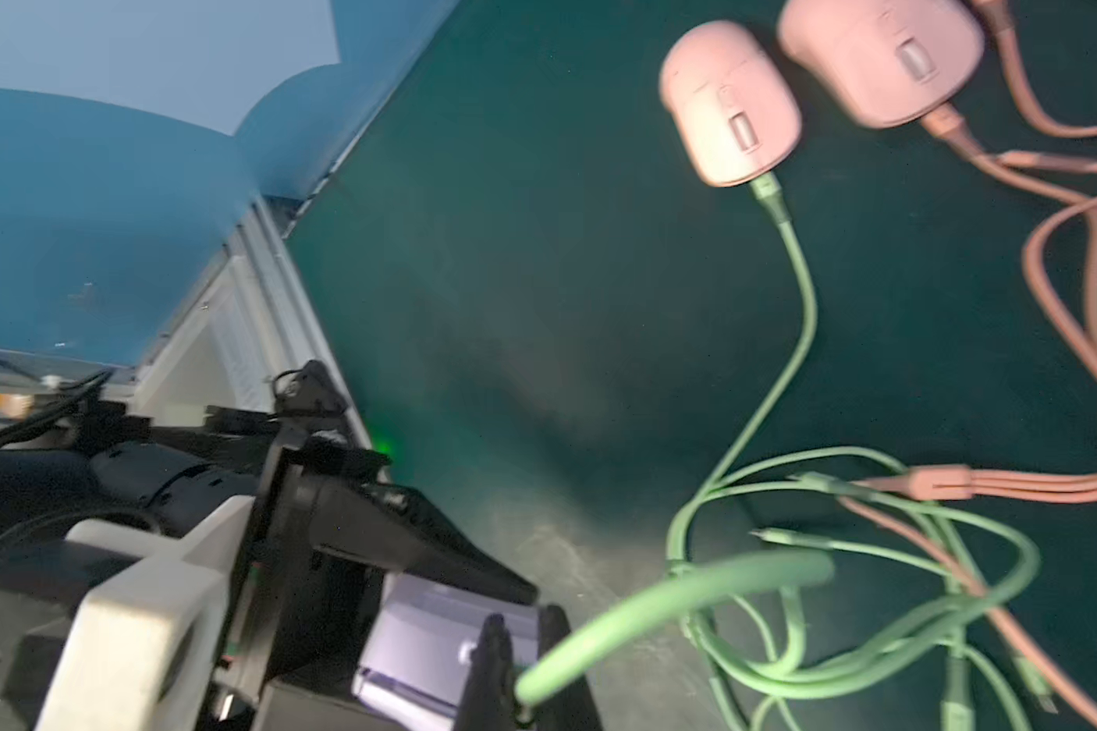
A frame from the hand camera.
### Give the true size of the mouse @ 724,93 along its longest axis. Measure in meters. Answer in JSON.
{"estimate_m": 0.094}

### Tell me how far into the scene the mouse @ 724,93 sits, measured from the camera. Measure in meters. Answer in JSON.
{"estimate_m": 0.307}

